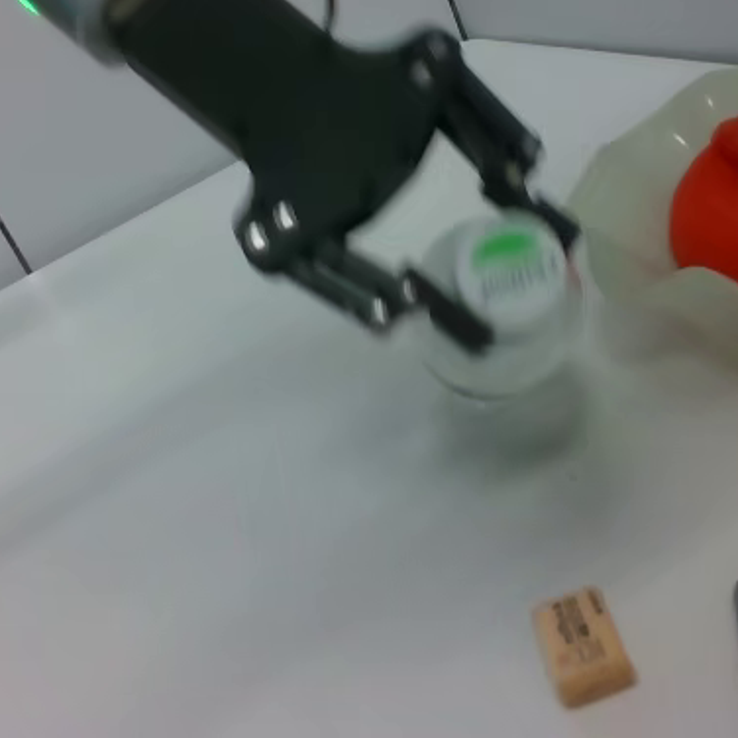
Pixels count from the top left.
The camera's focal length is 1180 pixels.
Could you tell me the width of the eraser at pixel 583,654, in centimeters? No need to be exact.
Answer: 2 centimeters
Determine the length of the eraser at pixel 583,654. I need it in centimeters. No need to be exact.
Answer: 3 centimeters
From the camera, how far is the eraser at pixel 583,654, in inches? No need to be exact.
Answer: 13 inches
